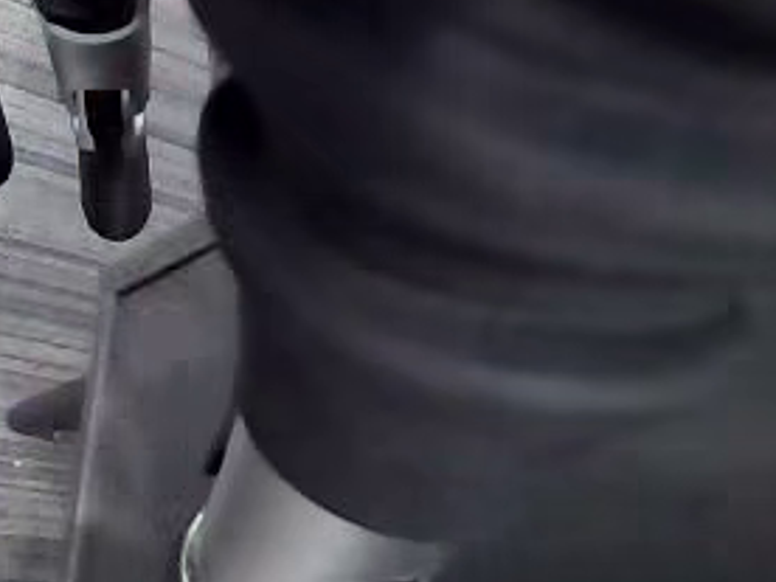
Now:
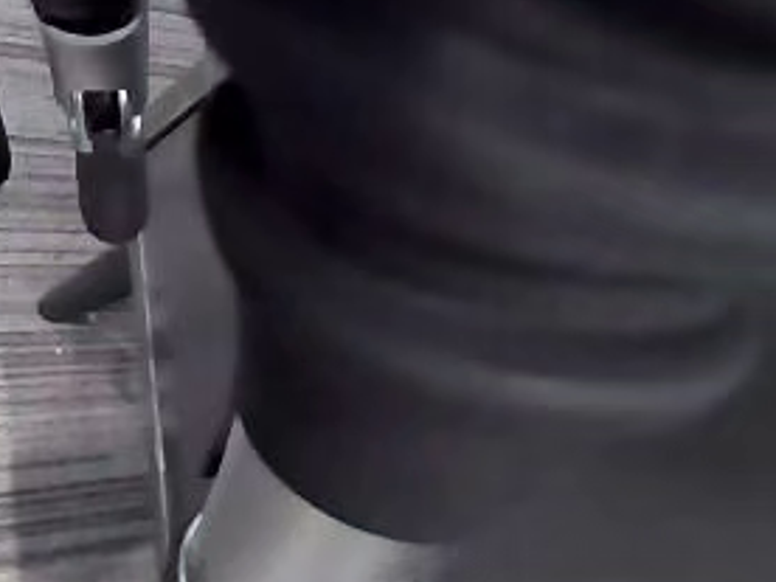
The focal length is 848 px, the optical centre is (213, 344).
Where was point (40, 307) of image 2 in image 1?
[9, 415]
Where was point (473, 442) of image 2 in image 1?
on the gripper
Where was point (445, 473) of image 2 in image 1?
on the gripper
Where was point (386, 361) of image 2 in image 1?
on the gripper
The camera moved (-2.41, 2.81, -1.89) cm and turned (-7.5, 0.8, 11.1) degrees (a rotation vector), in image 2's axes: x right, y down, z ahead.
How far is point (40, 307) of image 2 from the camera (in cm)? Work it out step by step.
In image 1: (9, 415)
Lens distortion: small
With the camera's turn undone = (9, 415) rotated by (7.5, -0.8, -11.1) degrees = (4, 344)
Parallax in y = 344 − 307 = 37 px
Pixels from centre = 344 − 344 = 0 px
Depth = (focal length × move down − pixels from centre × move ahead) ÷ parallax = (848 × 2.81 − 0 × (-1.89)) ÷ 37 = (2382.88 − 0) ÷ 37 = 2382.88 ÷ 37 = 64.4 cm
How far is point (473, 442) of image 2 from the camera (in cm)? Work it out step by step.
In image 1: it moves with the camera, so can't triangulate
Depth ≈ 7.4 cm
